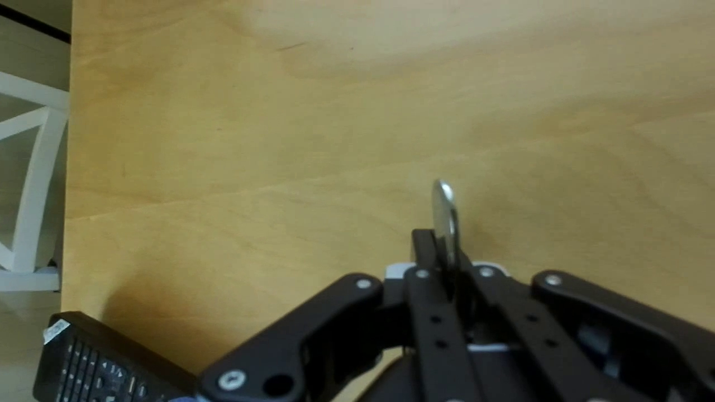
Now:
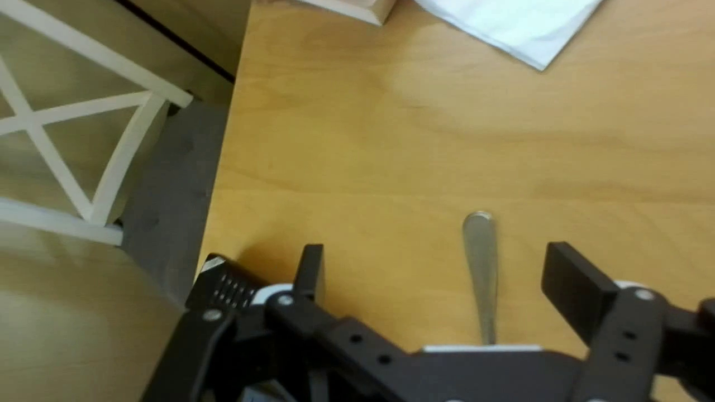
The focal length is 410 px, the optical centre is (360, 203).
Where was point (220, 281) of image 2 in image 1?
[67, 354]
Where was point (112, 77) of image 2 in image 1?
[3, 98]
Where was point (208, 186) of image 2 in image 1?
hidden
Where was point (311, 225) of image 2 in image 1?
[184, 248]
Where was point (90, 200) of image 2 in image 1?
[9, 246]
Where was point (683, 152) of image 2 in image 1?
[703, 20]
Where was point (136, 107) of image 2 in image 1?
[38, 127]
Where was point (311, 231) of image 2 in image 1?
[184, 258]
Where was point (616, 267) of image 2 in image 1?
[621, 238]
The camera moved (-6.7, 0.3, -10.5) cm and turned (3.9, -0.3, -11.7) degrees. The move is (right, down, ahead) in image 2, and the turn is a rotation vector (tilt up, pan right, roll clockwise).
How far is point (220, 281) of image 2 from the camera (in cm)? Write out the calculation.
Same point in image 1: (67, 354)
Lens distortion: small
Without the rotation = (67, 354) rotated by (-3.9, 0.3, 11.7) degrees = (36, 321)
Shift in x = 36 - 220 = -184 px
Pixels from centre = 36 - 360 = -324 px
Depth = (focal length × move right - pixels from centre × move ahead) / shift = (410 × (-6.7) - (-324) × (-10.5)) / (-184) = (-2747 - 3402) / (-184) = -6149 / (-184) = 33.4 cm
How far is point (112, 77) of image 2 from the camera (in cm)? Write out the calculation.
Same point in image 1: (3, 98)
Lens distortion: small
Without the rotation = (3, 98) rotated by (-3.9, 0.3, 11.7) degrees = (39, 60)
Shift in x = 39 - 112 = -73 px
Pixels from centre = 39 - 360 = -321 px
Depth = (focal length × move right - pixels from centre × move ahead) / shift = (410 × (-6.7) - (-321) × (-10.5)) / (-73) = (-2747 - 3370.5) / (-73) = -6117.5 / (-73) = 83.8 cm
